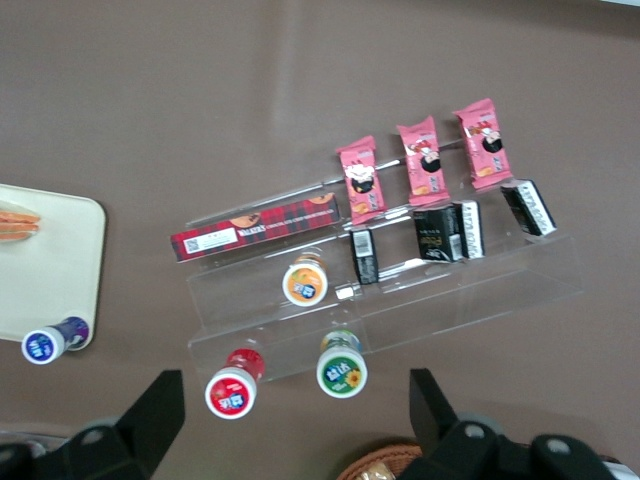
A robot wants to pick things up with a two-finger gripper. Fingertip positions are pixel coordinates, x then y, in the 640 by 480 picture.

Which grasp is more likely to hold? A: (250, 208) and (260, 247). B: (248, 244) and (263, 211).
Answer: A

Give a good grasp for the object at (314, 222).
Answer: [[253, 206], [264, 247]]

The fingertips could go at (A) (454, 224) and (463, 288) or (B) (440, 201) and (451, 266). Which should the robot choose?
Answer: B

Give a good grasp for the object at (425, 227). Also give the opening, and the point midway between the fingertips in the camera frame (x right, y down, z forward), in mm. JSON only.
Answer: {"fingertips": [[447, 199], [450, 265]], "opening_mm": 90, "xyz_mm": [169, -10, 524]}

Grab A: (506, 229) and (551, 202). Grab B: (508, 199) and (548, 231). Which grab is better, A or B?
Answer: A

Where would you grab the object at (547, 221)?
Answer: [[502, 211], [549, 205]]

